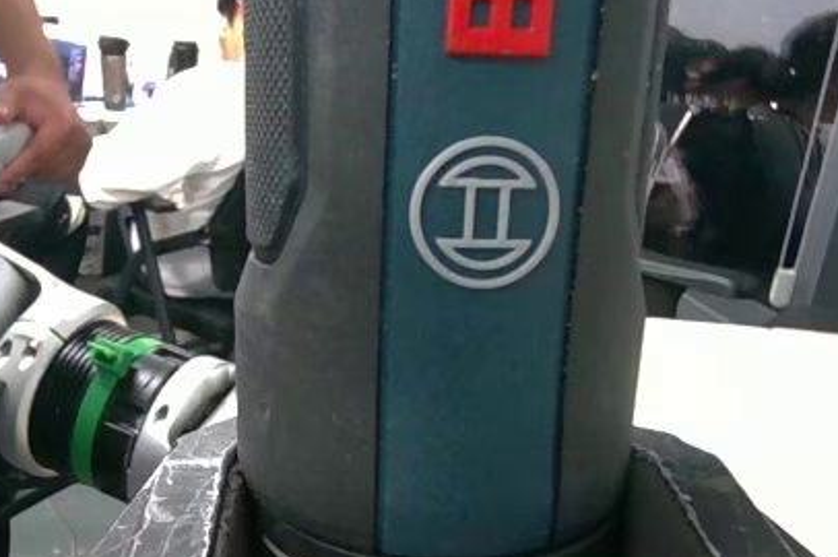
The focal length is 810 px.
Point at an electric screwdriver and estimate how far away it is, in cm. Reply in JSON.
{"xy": [455, 15], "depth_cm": 5.8}
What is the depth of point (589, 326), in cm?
6.7
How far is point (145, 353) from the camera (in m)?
0.28
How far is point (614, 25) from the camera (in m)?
0.06
